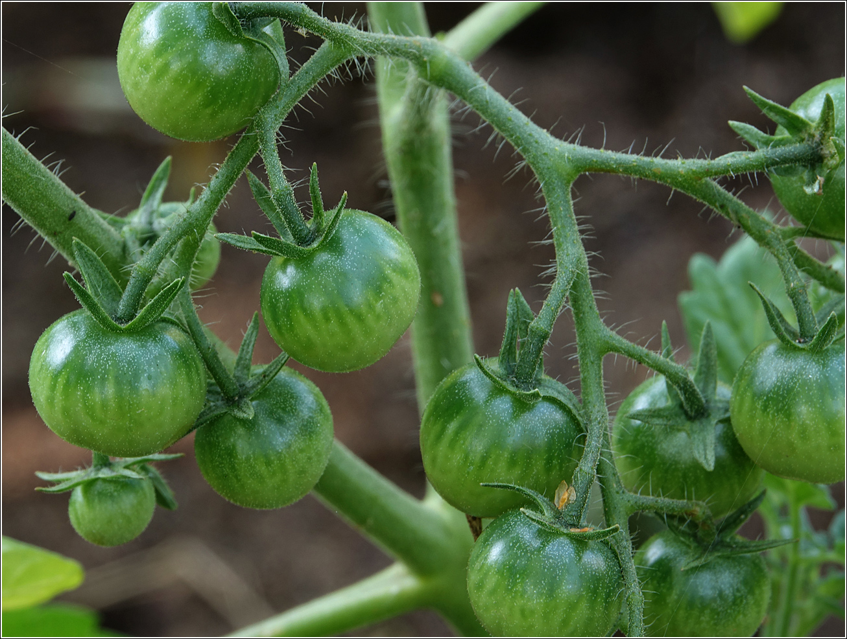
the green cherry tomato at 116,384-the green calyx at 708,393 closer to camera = green cherry tomato
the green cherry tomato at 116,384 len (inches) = 1
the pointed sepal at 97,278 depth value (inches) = 7
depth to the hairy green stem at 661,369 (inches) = 8
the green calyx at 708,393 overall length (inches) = 1
